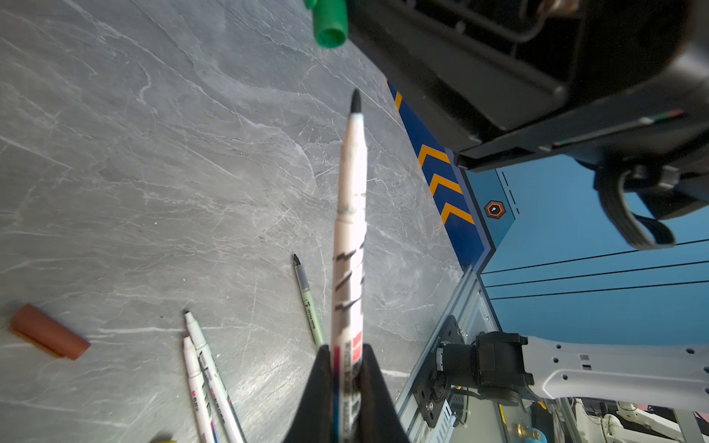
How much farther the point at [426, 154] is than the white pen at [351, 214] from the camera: 60.8cm.
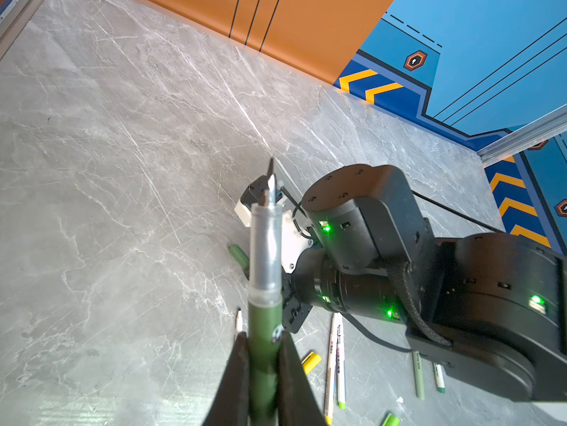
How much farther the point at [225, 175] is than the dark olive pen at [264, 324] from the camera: 30.0cm.
